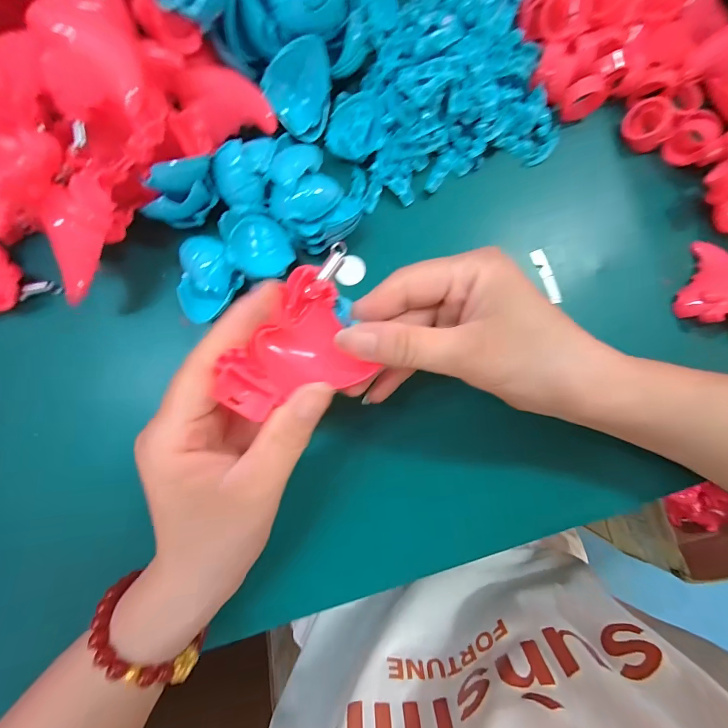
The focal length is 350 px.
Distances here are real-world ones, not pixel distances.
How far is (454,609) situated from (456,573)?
4.0 cm

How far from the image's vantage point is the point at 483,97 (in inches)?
8.70

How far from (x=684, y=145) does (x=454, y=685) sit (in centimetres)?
38.7

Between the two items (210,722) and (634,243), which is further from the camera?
(210,722)

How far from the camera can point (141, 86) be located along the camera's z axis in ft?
0.554

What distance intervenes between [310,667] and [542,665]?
17.9 centimetres

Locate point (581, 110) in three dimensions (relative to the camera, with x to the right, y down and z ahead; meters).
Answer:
(0.151, -0.177, 0.241)

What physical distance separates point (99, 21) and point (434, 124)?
18.6cm

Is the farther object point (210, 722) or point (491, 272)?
point (210, 722)

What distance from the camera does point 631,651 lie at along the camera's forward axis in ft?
0.598

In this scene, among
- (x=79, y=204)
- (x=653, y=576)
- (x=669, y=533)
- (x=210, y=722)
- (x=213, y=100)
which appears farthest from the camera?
(x=653, y=576)

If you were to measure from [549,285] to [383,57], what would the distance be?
0.192 meters

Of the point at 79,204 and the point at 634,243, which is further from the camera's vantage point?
the point at 634,243

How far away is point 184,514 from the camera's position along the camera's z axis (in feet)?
0.455

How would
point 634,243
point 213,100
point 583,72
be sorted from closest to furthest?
point 213,100 < point 583,72 < point 634,243

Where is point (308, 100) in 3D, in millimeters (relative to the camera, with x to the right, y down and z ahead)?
(-37, -175, 230)

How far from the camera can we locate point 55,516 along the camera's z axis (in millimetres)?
343

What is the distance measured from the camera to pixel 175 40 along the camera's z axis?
19.0 cm

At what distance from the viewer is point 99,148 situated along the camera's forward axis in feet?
0.640

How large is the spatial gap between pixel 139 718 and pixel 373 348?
25.6 centimetres

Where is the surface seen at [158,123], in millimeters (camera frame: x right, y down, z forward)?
(-107, -125, 179)

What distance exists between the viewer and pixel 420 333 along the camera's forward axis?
0.147m

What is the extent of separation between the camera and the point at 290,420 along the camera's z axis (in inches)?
5.35
